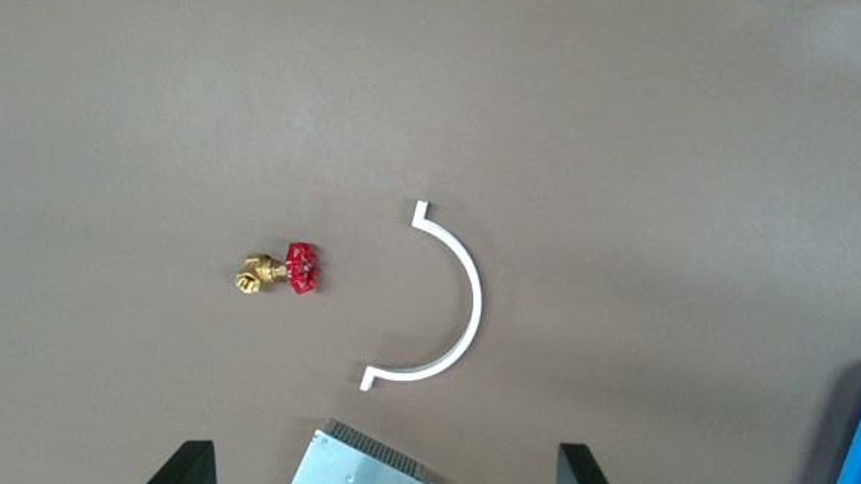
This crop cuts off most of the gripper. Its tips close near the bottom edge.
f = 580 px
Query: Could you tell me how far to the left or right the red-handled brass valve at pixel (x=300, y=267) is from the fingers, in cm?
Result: Left: 11 cm
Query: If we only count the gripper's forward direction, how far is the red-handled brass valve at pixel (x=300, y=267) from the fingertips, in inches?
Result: Approx. 15 in
